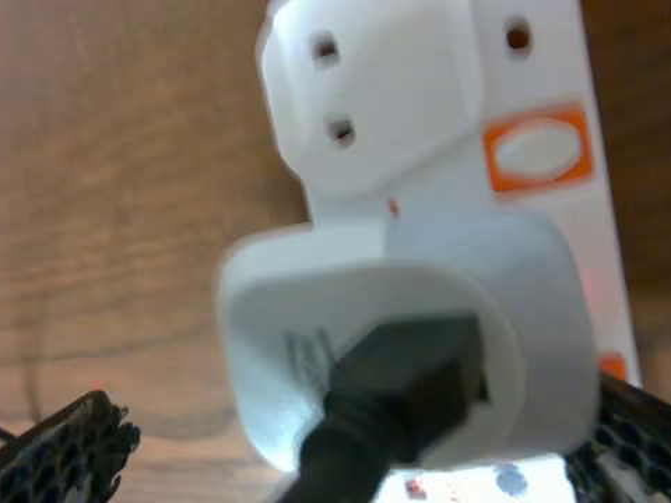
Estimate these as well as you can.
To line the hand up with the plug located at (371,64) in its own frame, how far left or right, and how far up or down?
The gripper should go 0.011 metres to the right and 0.067 metres up.

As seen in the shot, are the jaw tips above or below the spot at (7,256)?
In the shot, the jaw tips are below the spot at (7,256).

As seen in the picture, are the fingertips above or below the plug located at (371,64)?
In the picture, the fingertips are below the plug located at (371,64).

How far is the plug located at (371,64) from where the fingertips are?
My estimate: 0.075 metres.

